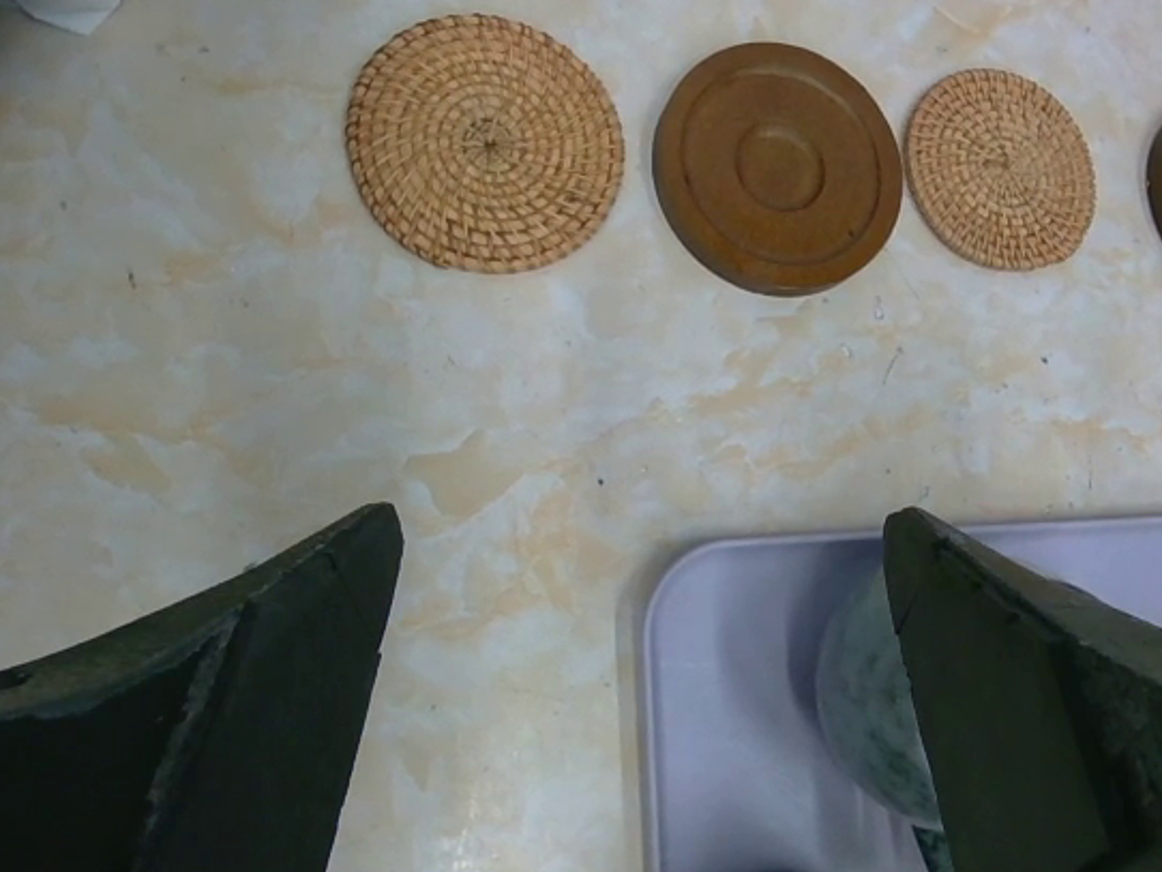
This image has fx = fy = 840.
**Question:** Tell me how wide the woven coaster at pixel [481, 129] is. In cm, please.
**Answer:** 10.6

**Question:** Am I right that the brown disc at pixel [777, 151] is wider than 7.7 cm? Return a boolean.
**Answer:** true

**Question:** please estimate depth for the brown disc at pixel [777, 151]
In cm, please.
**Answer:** 35.1

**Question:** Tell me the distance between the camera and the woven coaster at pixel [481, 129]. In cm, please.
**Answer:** 32.4

